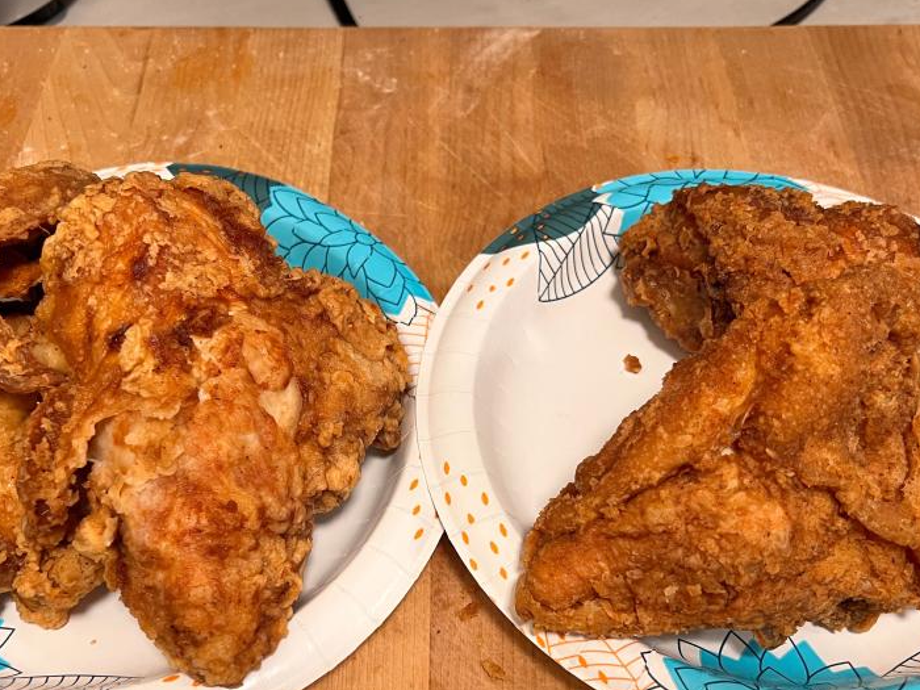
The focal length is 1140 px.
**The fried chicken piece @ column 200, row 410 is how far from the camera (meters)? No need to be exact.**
0.35 m.

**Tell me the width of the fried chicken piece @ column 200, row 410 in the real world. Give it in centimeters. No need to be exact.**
12 cm.

